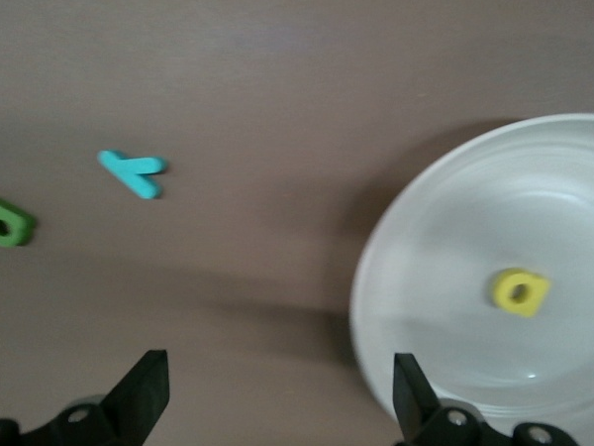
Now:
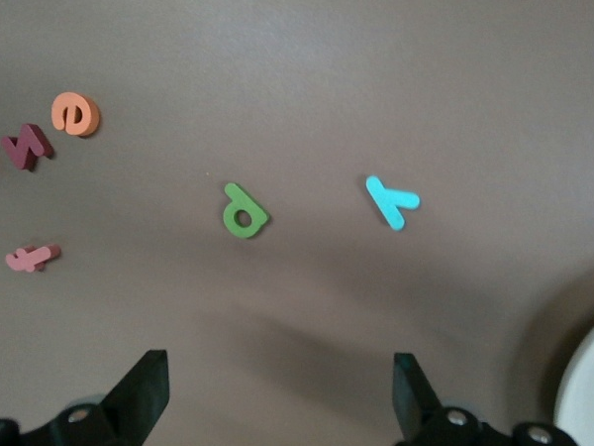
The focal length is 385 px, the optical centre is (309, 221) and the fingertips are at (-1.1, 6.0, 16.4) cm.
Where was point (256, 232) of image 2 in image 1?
[21, 237]
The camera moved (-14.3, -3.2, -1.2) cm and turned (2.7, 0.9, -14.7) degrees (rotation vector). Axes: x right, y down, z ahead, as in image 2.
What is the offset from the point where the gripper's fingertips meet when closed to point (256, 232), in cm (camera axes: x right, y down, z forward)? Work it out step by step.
Match in image 1: (21, 237)
Lens distortion: small
Without the rotation = (21, 237) rotated by (-2.7, -0.9, 14.7) degrees = (15, 180)
Disparity in x = 15 − 256 = -241 px
Pixels from centre = 15 − 309 = -294 px
Depth = (focal length × move right − pixels from centre × move ahead) / disparity = (385 × (-14.3) − (-294) × (-1.2)) / (-241) = (-5505.5 − 352.8) / (-241) = -5858.3 / (-241) = 24.3 cm
Right of the camera = (x − centre x) × depth / focal length = (256 − 309) × 24.3 / 385 = -3.3 cm
Down from the camera = (y − centre y) × depth / focal length = (232 − 221) × 24.3 / 385 = 0.7 cm
From the fingertips = (right, down, depth) − fingertips = (-3.3, 0.7, 24.3) − (-1.1, 6.0, 16.4) = (-2.2, -5.3, 7.9) cm
Would the fingertips close on that exact spot? no
